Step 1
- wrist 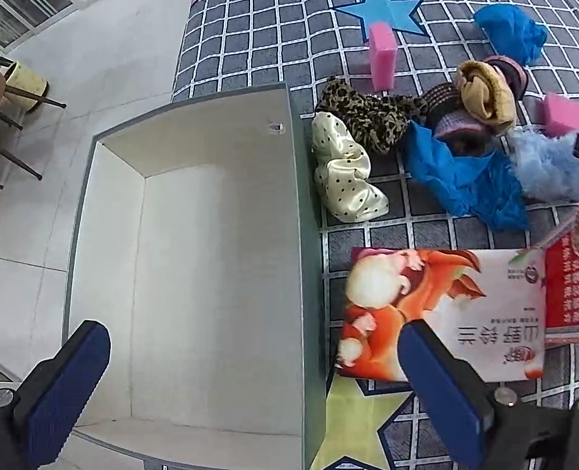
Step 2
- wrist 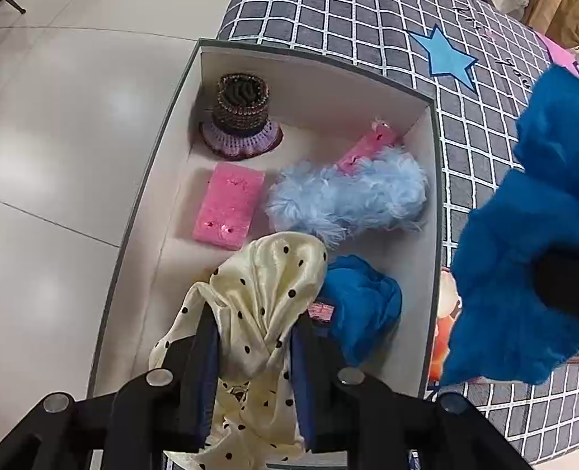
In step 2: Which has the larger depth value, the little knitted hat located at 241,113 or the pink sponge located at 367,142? The pink sponge.
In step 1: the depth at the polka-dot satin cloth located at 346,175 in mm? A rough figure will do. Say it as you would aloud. Two hundred forty-eight millimetres.
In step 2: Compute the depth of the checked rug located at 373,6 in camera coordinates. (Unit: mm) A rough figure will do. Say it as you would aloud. Four hundred thirteen millimetres.
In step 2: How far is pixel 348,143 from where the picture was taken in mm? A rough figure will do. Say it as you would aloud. Three hundred twenty-nine millimetres.
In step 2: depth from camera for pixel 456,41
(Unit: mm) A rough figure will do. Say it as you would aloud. Four hundred thirty millimetres.
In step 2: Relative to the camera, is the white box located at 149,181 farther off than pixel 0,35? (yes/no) No.
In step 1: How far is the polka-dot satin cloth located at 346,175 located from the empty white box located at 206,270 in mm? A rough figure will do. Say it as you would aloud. One hundred sixty-three millimetres.
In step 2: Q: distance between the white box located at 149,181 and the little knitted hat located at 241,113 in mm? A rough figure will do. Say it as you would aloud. Ninety-two millimetres.
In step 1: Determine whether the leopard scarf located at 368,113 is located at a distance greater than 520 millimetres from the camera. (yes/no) No.
